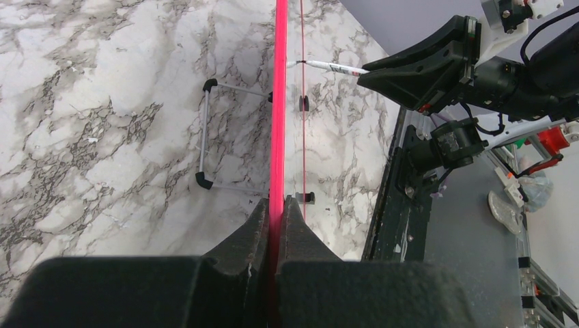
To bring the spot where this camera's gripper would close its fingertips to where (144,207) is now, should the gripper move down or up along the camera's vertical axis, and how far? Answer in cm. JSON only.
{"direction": "down", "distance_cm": 2.4}

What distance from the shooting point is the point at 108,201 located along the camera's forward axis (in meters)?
0.304

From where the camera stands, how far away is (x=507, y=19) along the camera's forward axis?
0.250 meters

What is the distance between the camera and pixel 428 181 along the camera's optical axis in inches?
26.00

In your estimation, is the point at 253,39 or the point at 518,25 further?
the point at 253,39

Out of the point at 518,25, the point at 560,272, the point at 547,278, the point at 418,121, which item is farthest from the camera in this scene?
the point at 560,272

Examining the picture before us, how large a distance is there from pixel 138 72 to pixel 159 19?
0.326ft

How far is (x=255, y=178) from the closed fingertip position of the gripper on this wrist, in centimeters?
26.9

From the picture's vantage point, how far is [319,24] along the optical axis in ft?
2.105

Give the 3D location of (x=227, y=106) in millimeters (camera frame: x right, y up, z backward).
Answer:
(-93, 88, -428)

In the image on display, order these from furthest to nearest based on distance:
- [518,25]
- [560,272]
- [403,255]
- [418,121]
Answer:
[560,272], [418,121], [403,255], [518,25]

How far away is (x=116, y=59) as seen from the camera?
1.171ft

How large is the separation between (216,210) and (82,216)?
0.448ft

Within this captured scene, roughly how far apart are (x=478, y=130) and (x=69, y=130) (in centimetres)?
62.2

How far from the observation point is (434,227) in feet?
2.052

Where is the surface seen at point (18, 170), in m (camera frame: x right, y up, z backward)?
(-0.254, -0.003, -0.271)

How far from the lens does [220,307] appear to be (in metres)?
0.043

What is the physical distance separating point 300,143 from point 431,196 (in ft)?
1.178

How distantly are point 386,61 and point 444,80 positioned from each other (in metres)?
0.072

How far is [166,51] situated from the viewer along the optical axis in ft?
1.315

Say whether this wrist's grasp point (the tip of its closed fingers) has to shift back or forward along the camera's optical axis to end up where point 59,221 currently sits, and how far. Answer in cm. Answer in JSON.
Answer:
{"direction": "forward", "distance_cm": 12.6}

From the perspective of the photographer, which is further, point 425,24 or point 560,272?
point 560,272

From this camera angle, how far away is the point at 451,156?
21.81 inches

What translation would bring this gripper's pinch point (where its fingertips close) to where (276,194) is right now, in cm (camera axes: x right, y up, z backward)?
(0.1, 0.8, 3.3)

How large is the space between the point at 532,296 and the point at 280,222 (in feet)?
3.098

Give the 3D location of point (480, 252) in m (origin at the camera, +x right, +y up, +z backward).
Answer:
(0.452, -0.203, -0.704)

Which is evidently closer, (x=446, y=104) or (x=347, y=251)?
(x=446, y=104)
